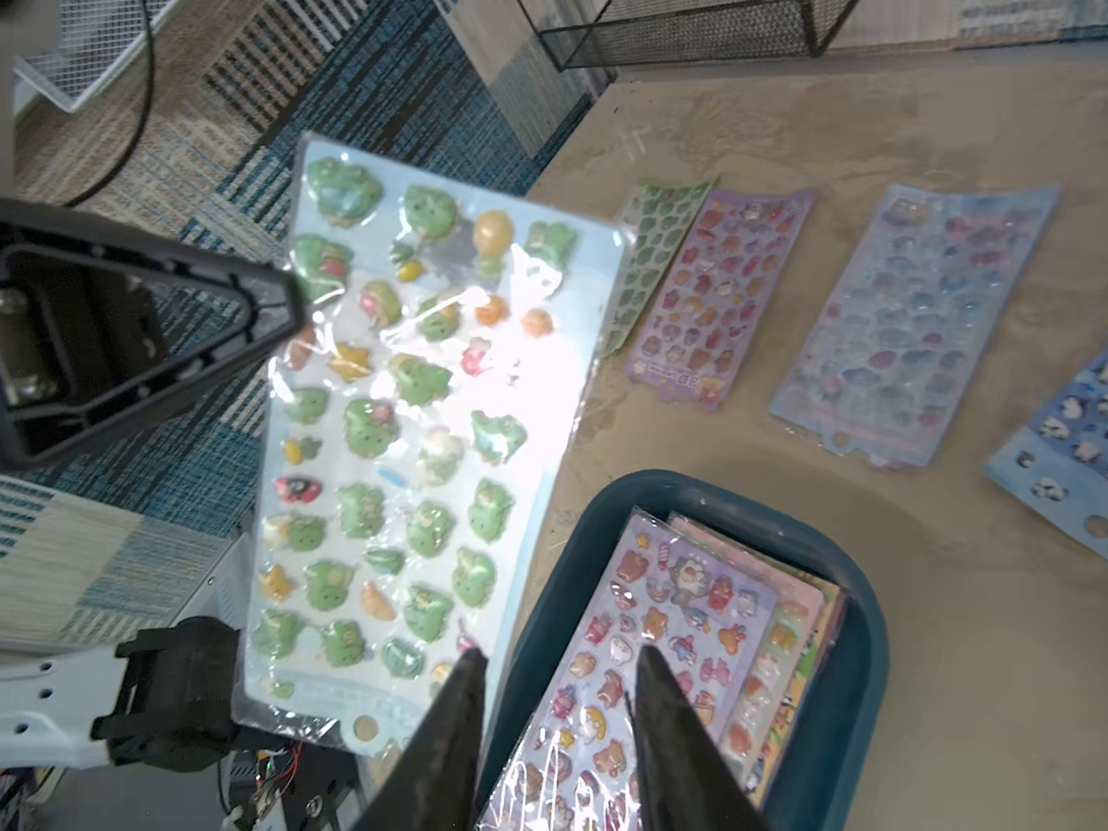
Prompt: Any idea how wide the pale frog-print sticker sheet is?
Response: 0.10 m

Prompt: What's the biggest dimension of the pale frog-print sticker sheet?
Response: 0.19 m

